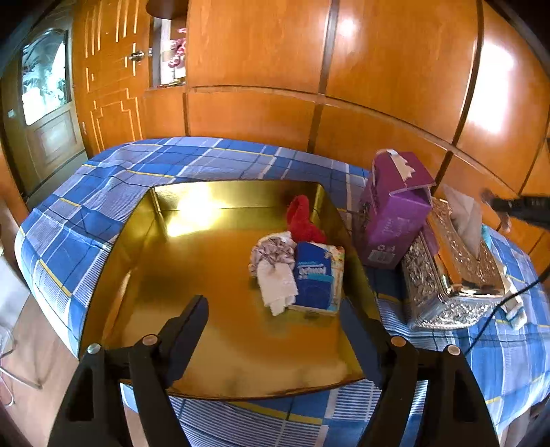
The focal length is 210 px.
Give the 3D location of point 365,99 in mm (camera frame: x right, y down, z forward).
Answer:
(221, -338, 390)

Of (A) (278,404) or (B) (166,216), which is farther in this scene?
(B) (166,216)

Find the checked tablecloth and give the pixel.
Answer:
(86, 220)

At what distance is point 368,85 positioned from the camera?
0.363 meters

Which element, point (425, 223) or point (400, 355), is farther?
point (425, 223)

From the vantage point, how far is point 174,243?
0.909 feet

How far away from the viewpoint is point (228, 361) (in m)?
0.178

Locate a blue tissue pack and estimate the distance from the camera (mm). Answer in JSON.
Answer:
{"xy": [314, 278], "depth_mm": 211}

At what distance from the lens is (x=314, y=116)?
461mm

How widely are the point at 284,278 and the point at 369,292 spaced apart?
84 millimetres

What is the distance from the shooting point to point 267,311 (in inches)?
8.66

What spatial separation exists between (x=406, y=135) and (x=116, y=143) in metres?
1.637

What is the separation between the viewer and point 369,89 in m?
0.369

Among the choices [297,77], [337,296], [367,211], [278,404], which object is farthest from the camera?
[297,77]

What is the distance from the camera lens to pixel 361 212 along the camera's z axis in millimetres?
296

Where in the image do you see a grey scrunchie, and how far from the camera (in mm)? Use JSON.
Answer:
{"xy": [271, 249], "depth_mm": 226}

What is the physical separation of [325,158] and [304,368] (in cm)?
47.5

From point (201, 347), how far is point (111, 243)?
0.715ft

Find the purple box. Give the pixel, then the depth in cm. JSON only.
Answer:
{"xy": [392, 213], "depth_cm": 20.4}

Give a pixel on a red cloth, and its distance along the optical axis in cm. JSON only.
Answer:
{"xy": [302, 220], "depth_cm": 27.5}

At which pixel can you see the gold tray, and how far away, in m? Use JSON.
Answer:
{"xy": [220, 374], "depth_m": 0.168}

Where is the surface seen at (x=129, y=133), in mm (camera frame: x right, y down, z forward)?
(-927, -688, 1000)

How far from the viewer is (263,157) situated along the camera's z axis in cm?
46.9
